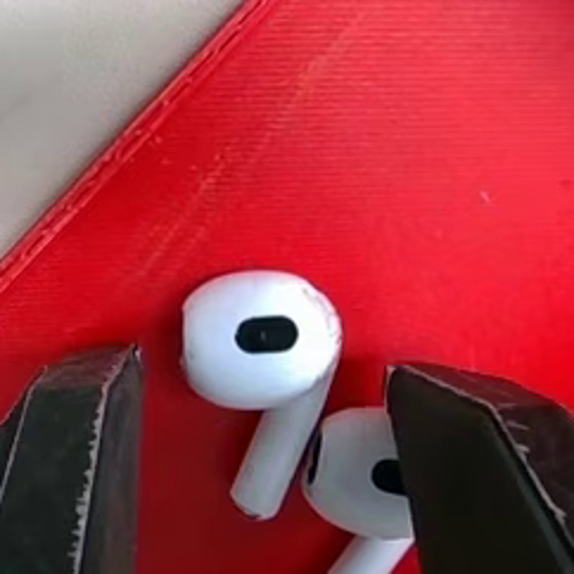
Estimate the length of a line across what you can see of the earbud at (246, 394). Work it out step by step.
Physical span ~ 1.4 cm
Edges: (200, 394), (326, 394)
Span in pixels = 326 - 200 = 126 px
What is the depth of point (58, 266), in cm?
10.0
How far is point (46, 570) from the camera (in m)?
0.064
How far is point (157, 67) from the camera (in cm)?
9.7
